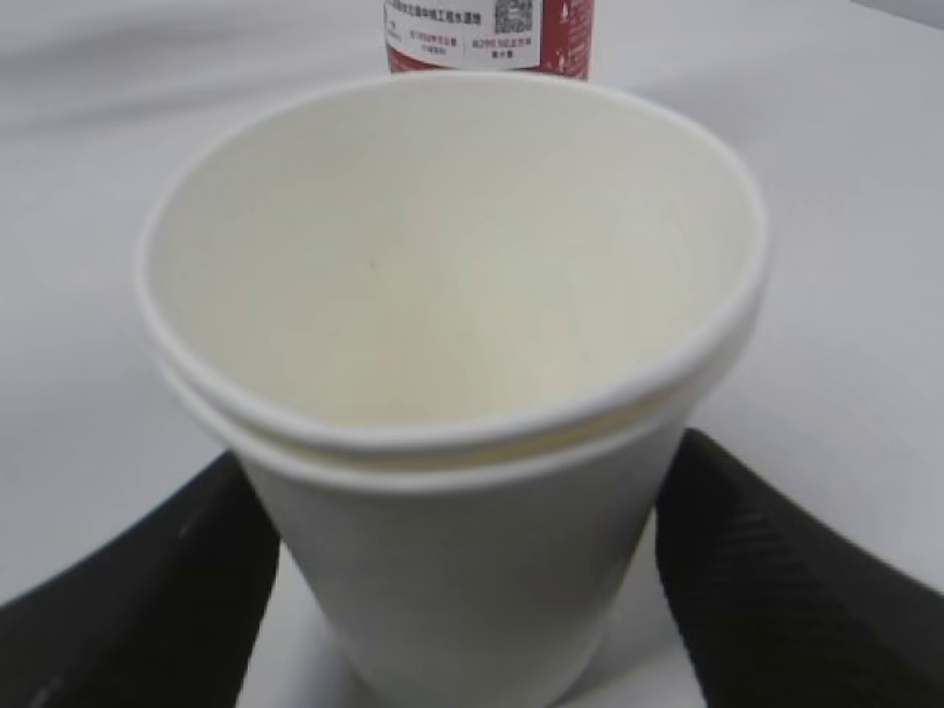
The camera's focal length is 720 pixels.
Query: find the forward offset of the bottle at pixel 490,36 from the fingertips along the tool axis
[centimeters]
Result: 12.1 cm
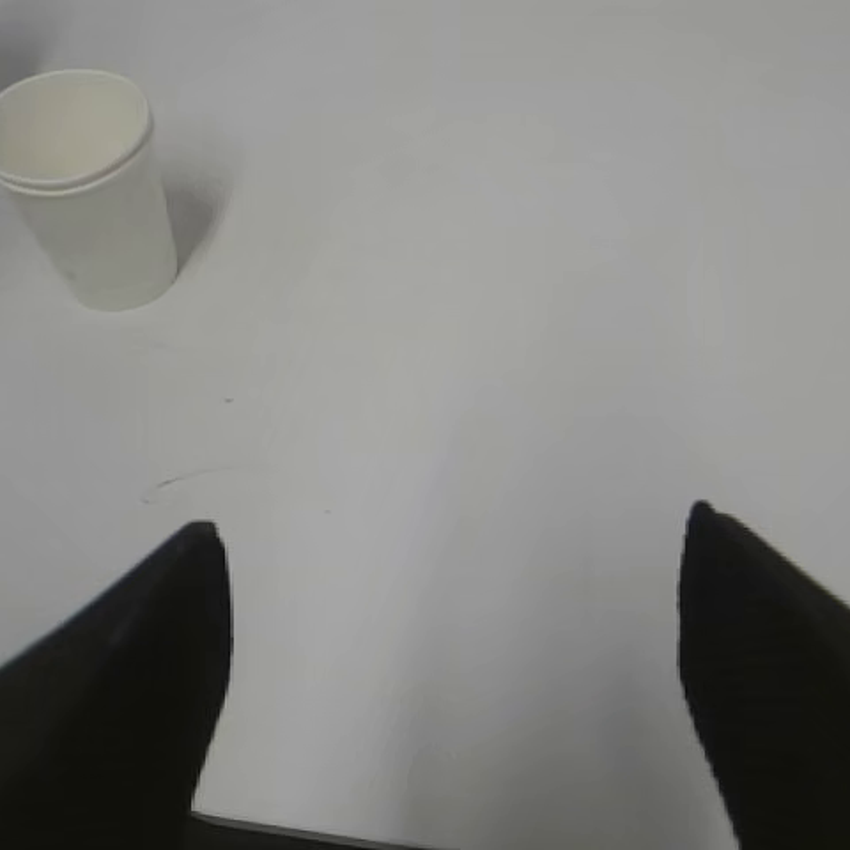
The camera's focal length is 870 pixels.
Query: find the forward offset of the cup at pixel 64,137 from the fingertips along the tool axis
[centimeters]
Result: 30.2 cm
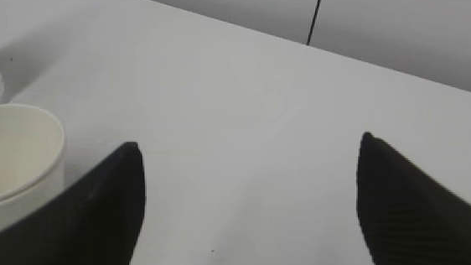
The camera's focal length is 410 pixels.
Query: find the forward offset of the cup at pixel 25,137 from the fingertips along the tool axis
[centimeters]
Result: 12.3 cm
